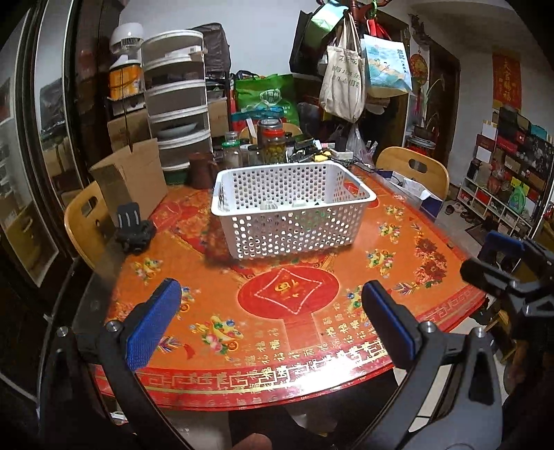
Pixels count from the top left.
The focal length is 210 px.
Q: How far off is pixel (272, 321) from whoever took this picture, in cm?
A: 31.2cm
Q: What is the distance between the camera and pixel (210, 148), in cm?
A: 77.9cm
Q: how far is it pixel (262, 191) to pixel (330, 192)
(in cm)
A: 18.4cm
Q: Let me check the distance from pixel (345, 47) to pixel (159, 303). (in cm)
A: 120.8cm
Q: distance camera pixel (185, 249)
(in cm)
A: 45.4cm
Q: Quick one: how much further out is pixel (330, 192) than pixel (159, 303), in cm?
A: 47.8cm
